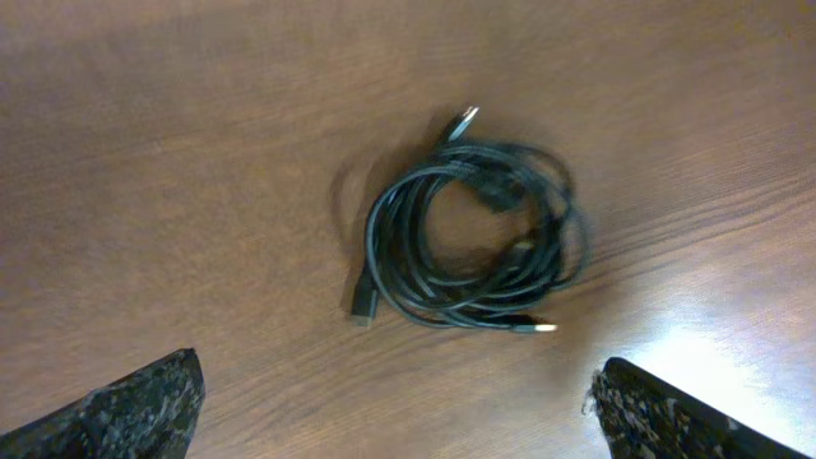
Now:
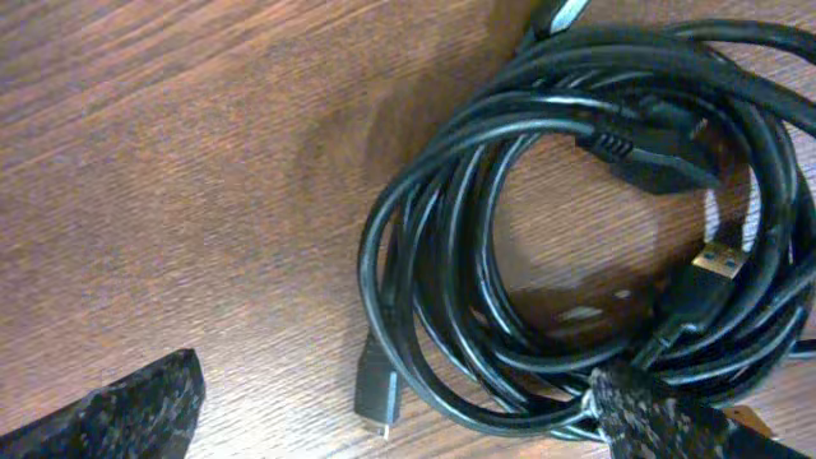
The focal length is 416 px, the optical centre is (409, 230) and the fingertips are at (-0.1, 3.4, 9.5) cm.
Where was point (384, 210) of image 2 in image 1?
[377, 208]
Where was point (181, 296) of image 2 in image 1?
[259, 250]
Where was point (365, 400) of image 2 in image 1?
[358, 307]
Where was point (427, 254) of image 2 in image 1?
[396, 230]
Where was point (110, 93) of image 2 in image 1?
[244, 145]
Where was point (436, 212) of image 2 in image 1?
[401, 208]
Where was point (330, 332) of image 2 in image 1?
[340, 274]
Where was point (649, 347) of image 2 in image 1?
[495, 278]
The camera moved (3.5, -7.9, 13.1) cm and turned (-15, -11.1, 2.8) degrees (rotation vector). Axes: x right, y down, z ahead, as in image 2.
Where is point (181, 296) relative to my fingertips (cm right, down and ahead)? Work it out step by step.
Same point in image 1: (259, 250)
Lens distortion: small
With the camera's turn undone = (259, 250) rotated by (15, 11.1, -2.8) degrees = (342, 146)
Parallax in x = 342 - 181 = 161 px
Pixels from centre = 342 - 409 = -67 px
Depth = (focal length * move right - pixels from centre * move ahead) / parallax = (416 * 3.5 - (-67) * 13.1) / 161 = (1456 - (-877.7)) / 161 = 2333.7 / 161 = 14.5 cm
Right of the camera = (x - centre x) * depth / focal length = (181 - 409) * 14.5 / 416 = -7.9 cm
Down from the camera = (y - centre y) * depth / focal length = (296 - 230) * 14.5 / 416 = 2.3 cm
Offset = (right, down, depth) - fingertips = (-7.9, 2.3, 14.5) - (-0.1, 3.4, 9.5) = (-7.8, -1.1, 5.0) cm
Would closing now pinch that exact spot? no
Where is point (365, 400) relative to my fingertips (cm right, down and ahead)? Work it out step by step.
Same point in image 1: (358, 307)
Lens distortion: small
With the camera's turn undone = (358, 307) rotated by (15, 11.1, -2.8) degrees = (441, 197)
Parallax in y = 197 - 400 = -203 px
Pixels from centre = 197 - 230 = -33 px
Depth = (focal length * move down - pixels from centre * move ahead) / parallax = (416 * (-7.9) - (-33) * 13.1) / (-203) = (-3286.4 - (-432.3)) / (-203) = -2854.1 / (-203) = 14.1 cm
Right of the camera = (x - centre x) * depth / focal length = (365 - 409) * 14.1 / 416 = -1.5 cm
Down from the camera = (y - centre y) * depth / focal length = (400 - 230) * 14.1 / 416 = 5.8 cm
Offset = (right, down, depth) - fingertips = (-1.5, 5.8, 14.1) - (-0.1, 3.4, 9.5) = (-1.4, 2.4, 4.6) cm
Would closing now pinch that exact spot? no
